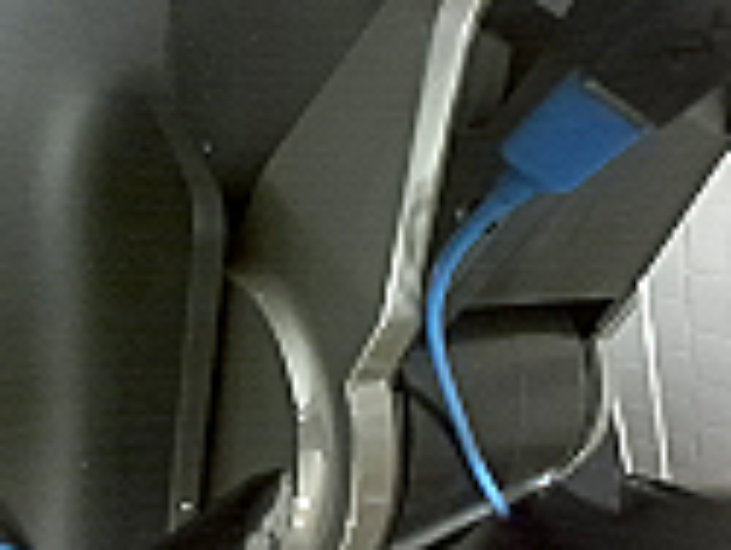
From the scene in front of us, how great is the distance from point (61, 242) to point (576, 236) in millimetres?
166

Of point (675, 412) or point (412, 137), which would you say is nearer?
point (412, 137)

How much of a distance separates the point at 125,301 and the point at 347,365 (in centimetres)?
8.1

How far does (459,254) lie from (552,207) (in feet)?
0.11

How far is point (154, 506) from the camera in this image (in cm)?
16.9

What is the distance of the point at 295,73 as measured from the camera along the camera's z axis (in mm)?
271

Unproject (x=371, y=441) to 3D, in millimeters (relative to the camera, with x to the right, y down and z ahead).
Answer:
(2, 45, 141)

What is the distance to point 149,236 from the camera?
0.17m

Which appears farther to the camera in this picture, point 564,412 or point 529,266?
point 564,412

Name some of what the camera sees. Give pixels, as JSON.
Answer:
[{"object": "blue cable", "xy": [441, 336]}]

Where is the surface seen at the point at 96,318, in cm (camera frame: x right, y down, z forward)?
(-9.0, 1.5, 17.1)

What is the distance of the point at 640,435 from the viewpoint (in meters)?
1.44

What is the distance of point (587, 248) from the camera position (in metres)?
0.18

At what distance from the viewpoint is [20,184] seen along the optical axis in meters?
0.16

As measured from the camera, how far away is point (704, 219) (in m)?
0.92

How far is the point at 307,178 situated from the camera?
6.20 inches

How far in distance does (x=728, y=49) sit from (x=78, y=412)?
19.3 centimetres

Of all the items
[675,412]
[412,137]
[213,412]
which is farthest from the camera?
[675,412]
